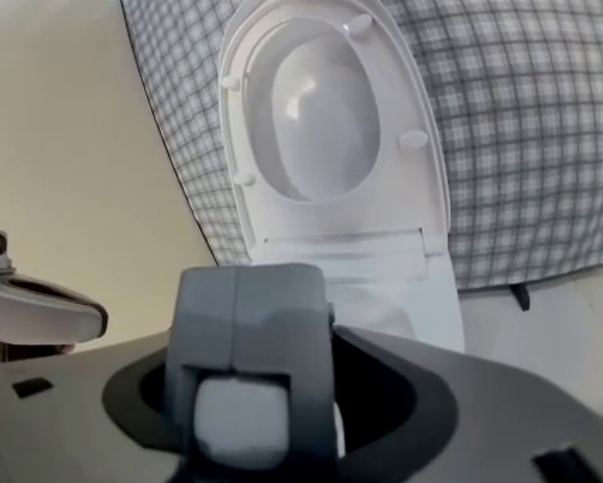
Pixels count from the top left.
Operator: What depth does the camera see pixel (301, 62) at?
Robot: Around 320 mm.
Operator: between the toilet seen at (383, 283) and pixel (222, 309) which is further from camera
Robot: The toilet seen at (383, 283).
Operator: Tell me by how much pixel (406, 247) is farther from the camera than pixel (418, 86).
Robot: Around 89 mm.
